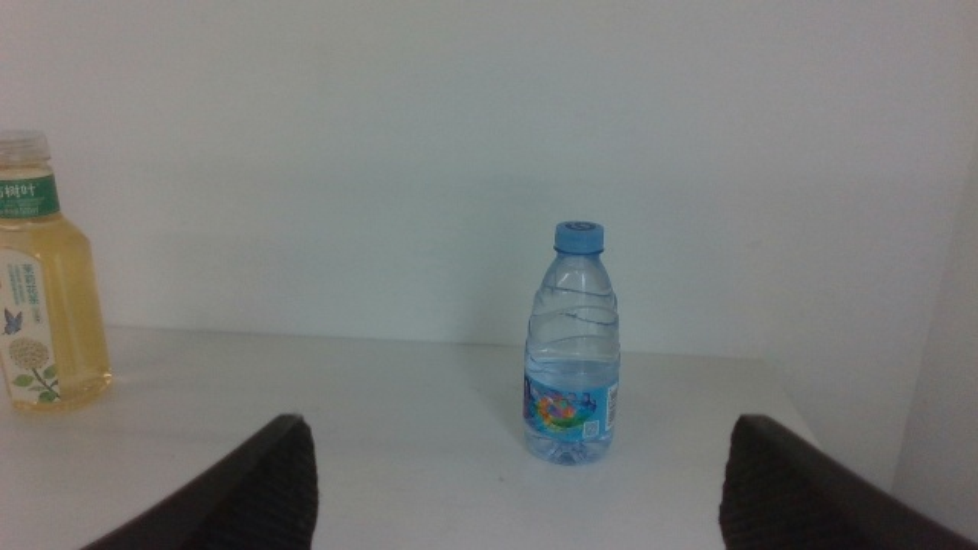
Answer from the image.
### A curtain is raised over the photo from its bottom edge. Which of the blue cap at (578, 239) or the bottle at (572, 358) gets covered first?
the bottle

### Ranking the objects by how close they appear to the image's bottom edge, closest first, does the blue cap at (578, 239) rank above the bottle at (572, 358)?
no

